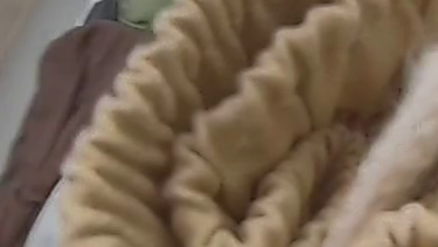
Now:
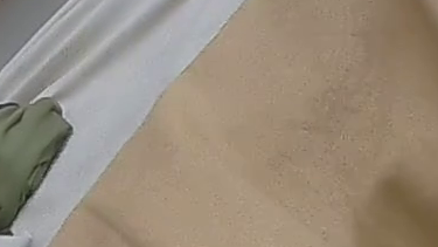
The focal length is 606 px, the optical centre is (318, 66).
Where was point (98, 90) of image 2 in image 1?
out of view
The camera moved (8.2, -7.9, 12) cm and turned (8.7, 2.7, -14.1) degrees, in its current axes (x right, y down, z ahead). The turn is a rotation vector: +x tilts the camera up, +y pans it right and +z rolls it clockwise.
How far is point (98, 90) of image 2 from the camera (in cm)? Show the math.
In image 1: out of view, so can't triangulate
Estimated depth ≈ 47.6 cm
